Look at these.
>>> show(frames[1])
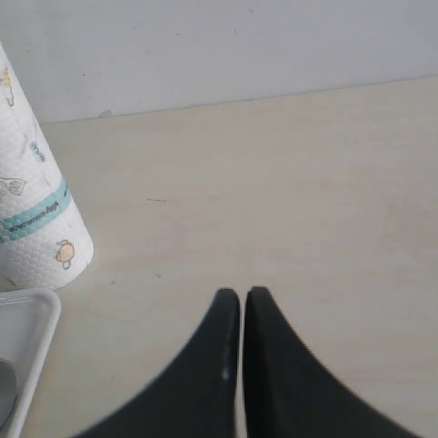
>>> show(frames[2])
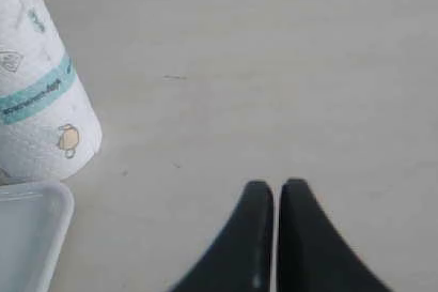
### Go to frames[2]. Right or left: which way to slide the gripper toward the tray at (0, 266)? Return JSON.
{"estimate": "left"}

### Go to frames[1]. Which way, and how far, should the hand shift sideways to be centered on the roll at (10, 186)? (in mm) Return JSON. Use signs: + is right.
{"right_mm": -170}

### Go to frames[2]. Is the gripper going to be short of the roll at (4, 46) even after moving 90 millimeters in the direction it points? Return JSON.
{"estimate": true}

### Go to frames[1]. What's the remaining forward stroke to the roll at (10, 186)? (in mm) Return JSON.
{"estimate_mm": 218}

